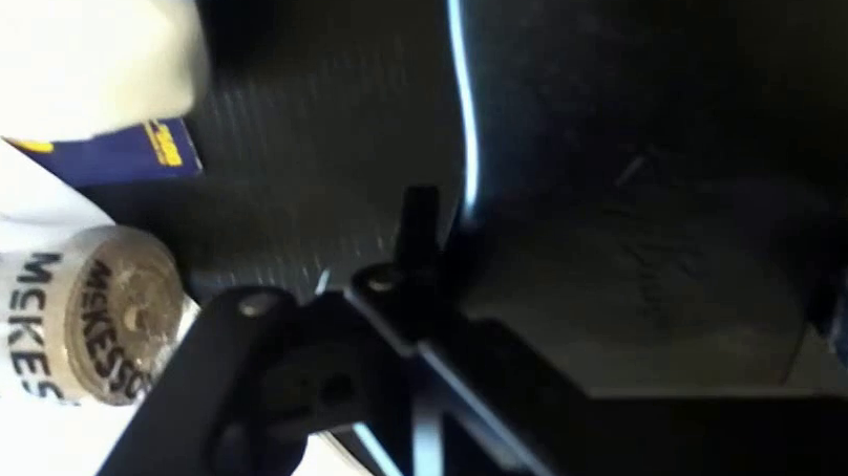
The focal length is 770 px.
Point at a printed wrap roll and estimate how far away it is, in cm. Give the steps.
Location: (45, 323)
Edge pixels: (25, 251), (35, 397)
Apparent span = sqrt((35 - 25)**2 + (397 - 251)**2) = 146 px
Actual span ~ 3.9 cm
Distance = focal length * actual span / apparent span = 770 * 3.9 / 146 = 20.6 cm
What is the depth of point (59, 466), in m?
0.330
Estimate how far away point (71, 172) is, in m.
0.240
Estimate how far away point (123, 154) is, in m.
0.231
